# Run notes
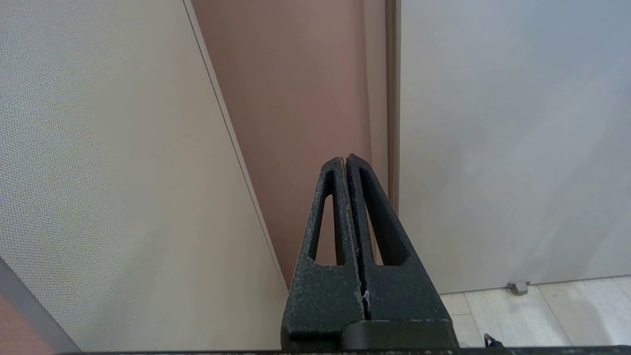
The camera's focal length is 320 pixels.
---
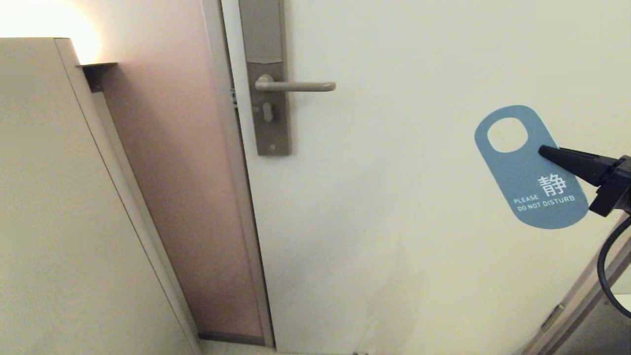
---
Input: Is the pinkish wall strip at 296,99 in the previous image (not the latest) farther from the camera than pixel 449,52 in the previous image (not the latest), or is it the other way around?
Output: the pinkish wall strip at 296,99 in the previous image (not the latest)
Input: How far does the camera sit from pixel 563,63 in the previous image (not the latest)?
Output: approx. 497 millimetres
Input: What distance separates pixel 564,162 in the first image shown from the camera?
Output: approx. 599 millimetres
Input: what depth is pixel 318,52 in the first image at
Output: approx. 540 millimetres
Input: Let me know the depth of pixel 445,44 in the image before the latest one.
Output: approx. 492 millimetres
